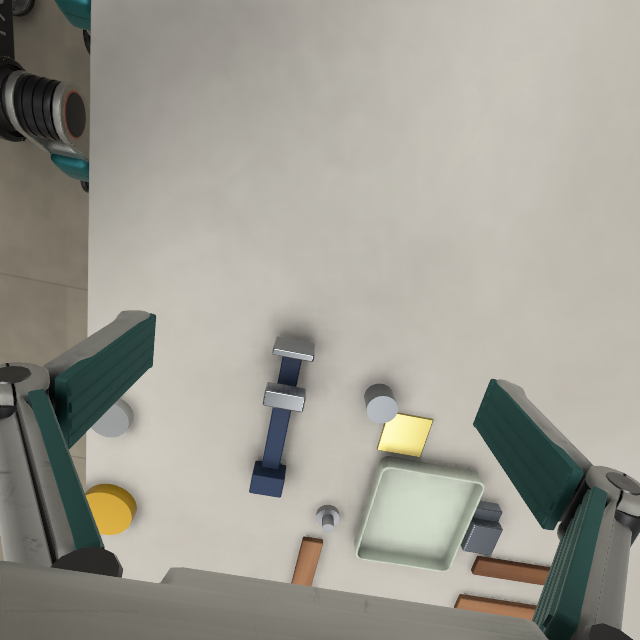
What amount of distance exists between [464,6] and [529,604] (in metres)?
0.688

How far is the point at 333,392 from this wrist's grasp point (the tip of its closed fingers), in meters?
0.257

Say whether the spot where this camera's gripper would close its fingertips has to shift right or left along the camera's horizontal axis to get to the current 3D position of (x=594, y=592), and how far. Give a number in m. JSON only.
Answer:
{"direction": "right", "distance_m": 0.053}

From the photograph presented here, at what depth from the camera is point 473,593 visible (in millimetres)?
523

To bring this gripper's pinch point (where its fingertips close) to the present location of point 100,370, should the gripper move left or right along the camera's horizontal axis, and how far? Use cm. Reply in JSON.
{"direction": "left", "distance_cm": 7.0}

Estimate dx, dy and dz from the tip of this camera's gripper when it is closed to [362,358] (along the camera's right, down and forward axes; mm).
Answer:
(43, 18, 237)

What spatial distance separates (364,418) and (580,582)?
35.8 cm

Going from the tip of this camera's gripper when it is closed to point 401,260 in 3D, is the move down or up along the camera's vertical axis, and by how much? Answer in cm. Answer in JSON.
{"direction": "up", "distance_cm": 7.9}

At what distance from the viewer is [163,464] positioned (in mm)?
453

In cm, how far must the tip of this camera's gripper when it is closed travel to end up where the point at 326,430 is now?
28.5

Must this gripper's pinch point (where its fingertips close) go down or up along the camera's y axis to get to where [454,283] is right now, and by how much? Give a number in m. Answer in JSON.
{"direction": "up", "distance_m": 0.058}

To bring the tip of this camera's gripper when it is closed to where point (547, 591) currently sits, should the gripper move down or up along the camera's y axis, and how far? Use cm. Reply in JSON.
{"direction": "down", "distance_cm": 4.1}

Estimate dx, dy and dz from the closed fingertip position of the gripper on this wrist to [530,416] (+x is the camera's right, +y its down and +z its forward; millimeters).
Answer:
(76, 13, -27)

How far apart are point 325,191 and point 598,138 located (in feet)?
0.788

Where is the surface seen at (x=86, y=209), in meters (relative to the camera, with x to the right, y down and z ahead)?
(-0.628, -0.297, 1.053)

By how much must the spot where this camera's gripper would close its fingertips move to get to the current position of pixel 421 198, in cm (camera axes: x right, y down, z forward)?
(9.1, -13.3, 18.4)

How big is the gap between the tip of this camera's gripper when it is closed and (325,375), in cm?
24.7

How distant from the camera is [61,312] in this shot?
115.0cm

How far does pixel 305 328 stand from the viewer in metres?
0.397

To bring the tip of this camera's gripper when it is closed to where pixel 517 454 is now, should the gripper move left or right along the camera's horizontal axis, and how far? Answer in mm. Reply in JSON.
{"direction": "right", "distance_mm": 71}
